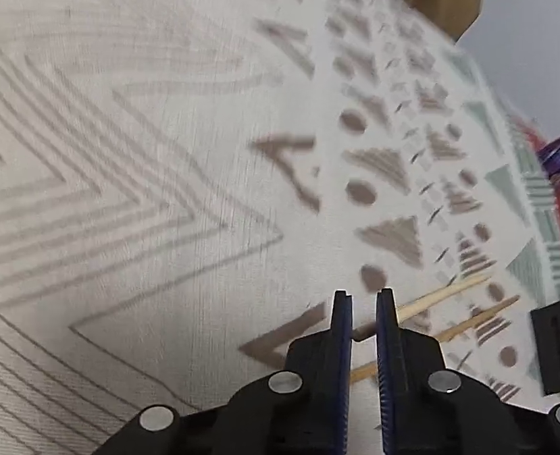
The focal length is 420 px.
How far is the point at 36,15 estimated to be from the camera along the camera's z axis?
0.438 ft

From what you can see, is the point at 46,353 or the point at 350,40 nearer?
the point at 46,353

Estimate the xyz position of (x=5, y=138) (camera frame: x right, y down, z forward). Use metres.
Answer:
(-0.094, -0.027, 0.115)

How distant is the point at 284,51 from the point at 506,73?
107.3cm

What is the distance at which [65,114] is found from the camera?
13.1cm

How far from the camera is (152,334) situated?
0.13 meters

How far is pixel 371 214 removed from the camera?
0.692 ft

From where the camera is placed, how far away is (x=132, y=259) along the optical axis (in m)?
0.13

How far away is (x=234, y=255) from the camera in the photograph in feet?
0.51

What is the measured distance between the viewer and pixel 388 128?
0.26 meters

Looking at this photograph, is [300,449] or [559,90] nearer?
[300,449]

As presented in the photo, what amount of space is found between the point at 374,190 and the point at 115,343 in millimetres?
156

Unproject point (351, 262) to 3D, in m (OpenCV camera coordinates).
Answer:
(0.033, 0.016, 0.190)

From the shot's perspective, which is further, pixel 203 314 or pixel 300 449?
pixel 203 314

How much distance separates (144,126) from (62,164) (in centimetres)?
3.7

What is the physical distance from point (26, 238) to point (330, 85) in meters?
0.19

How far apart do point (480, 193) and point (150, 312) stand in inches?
10.77

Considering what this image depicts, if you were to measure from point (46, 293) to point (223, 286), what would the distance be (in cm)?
6.3

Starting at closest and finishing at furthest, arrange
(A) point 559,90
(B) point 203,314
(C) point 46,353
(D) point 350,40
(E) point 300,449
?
(E) point 300,449, (C) point 46,353, (B) point 203,314, (D) point 350,40, (A) point 559,90

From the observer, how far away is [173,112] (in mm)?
161

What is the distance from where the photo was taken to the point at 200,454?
7.2 centimetres

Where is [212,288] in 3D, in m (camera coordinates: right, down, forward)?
(-0.024, 0.021, 0.145)

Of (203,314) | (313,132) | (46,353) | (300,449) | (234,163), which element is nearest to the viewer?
(300,449)
